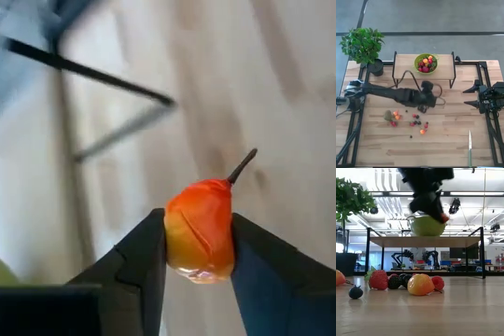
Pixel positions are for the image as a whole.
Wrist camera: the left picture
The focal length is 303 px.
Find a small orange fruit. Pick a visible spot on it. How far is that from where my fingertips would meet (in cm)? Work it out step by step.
Where the fingertips would meet: at (197, 223), depth ≈ 11.0 cm
Small orange fruit: at (200, 231), depth ≈ 9.0 cm
Ahead = object depth - fingertip depth = 9.0 - 11.0 = -2.0 cm
Right of the fingertips ≈ -0.1 cm
Down from the fingertips ≈ -0.1 cm
Straight-line distance = √(ahead² + right² + down²) = √((-2.0)² + (-0.1)² + (-0.1)²) = 2.0 cm
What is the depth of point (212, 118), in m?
0.305
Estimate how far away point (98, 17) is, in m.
0.453
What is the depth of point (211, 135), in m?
0.305
